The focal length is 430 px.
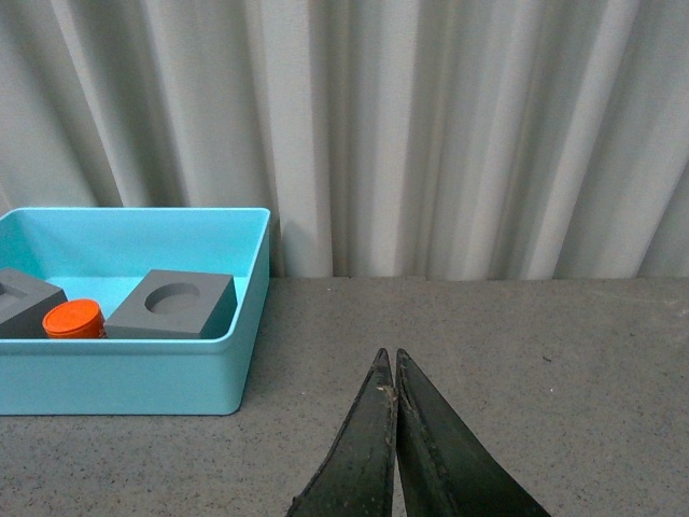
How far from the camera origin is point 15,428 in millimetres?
380

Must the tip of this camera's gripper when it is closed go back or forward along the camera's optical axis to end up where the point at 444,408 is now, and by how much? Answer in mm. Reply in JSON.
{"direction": "back", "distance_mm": 23}

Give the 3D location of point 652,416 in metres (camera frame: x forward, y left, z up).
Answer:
(0.400, -0.290, -0.144)

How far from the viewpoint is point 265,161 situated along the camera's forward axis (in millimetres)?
547

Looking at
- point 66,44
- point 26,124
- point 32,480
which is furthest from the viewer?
point 26,124

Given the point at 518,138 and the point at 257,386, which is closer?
the point at 257,386

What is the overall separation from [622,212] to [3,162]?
773 mm

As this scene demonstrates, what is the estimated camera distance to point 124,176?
1.677 feet

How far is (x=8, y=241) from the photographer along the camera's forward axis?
51.2 cm

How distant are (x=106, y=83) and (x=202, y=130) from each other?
0.11 metres

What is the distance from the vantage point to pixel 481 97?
0.49 metres

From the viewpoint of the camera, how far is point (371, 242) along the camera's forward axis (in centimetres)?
59.2

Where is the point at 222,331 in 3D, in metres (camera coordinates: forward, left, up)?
(0.414, 0.119, -0.065)

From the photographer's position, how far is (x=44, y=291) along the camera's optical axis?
41.8 cm

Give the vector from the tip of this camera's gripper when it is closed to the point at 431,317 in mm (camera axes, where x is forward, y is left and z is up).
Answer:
(423, -97, -43)

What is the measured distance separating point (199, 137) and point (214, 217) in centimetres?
9.8

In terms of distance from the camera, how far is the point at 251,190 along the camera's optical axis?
1.824ft

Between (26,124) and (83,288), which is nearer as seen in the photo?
(26,124)

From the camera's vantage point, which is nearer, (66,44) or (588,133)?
(66,44)

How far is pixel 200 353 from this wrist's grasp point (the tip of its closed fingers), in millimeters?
270

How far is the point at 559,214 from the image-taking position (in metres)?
0.55

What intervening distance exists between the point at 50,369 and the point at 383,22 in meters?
0.45

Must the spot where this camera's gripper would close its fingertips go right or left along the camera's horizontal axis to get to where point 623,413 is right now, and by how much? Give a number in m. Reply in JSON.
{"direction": "right", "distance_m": 0.257}

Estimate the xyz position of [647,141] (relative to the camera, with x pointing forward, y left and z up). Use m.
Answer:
(0.511, -0.364, 0.147)

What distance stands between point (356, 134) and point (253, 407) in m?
0.34

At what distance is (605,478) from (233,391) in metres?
0.32

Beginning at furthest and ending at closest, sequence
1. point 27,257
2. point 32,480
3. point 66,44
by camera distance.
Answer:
point 27,257 > point 66,44 > point 32,480
